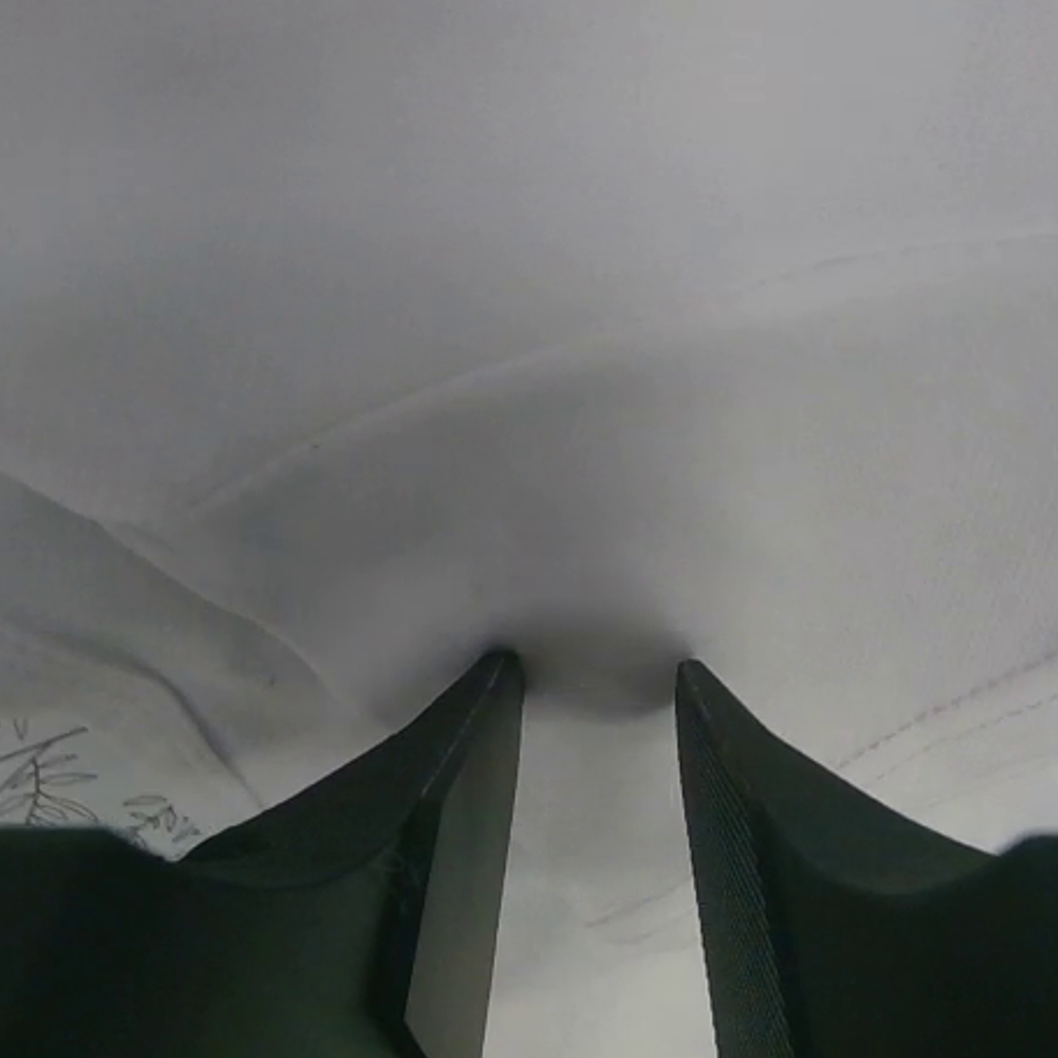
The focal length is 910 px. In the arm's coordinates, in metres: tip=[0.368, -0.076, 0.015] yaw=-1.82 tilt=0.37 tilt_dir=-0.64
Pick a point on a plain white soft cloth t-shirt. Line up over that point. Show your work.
Plain white soft cloth t-shirt: at (878, 358)
Spot straight below the gripper: (588, 663)
Gap right in the picture: about 0.042 m
Gap up in the picture: about 0.051 m
Picture right, in the arm's axes = (cos(yaw), sin(yaw)) = (cos(-1.82), sin(-1.82)) = (-0.247, -0.969)
Picture up, in the arm's axes = (-sin(yaw), cos(yaw)) = (0.969, -0.247)
Move = gap right * picture right + gap up * picture up = 0.042 * (-0.247, -0.969) + 0.051 * (0.969, -0.247) = (0.039, -0.053) m
New position = tip + move = (0.368, -0.076) + (0.039, -0.053) = (0.407, -0.129) m
Length of the move = sqrt(0.039^2 + (-0.053)^2) = 0.066 m
Lined up already (within 0.02 m)? 0.066 >= 0.02, so no
